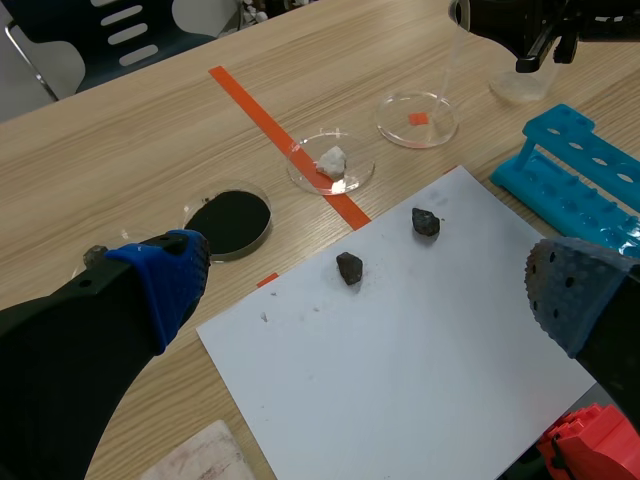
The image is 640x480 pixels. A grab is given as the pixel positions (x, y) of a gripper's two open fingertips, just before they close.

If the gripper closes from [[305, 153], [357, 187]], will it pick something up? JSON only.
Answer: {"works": true}

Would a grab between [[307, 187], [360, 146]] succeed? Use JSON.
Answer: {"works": true}

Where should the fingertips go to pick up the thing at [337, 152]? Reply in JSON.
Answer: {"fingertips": [[316, 153], [353, 179]]}

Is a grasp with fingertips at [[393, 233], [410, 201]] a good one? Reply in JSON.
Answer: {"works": false, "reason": "slips"}

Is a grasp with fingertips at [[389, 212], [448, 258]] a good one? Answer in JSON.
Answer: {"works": false, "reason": "slips"}

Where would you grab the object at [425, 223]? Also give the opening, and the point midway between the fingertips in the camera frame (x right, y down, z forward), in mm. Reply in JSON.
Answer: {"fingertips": [[414, 242], [431, 209]], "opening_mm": 43, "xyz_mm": [92, -20, 363]}

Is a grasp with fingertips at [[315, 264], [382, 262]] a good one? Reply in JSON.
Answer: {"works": true}

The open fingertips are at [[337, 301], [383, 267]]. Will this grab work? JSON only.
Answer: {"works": false, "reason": "slips"}

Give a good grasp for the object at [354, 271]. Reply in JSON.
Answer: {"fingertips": [[324, 269], [374, 271]]}

